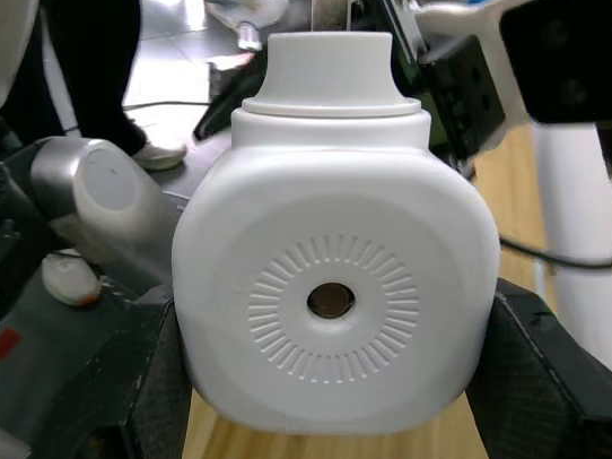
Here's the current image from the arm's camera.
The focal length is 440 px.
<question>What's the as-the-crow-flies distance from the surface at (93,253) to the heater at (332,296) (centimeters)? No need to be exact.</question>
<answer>33 centimeters</answer>
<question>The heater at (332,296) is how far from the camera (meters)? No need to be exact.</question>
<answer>0.08 meters</answer>
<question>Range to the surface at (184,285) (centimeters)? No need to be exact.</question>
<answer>8 centimeters</answer>
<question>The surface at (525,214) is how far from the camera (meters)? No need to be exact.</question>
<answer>0.44 meters</answer>
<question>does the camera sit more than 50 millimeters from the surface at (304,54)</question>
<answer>yes</answer>
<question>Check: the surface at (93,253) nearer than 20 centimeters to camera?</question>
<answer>no</answer>
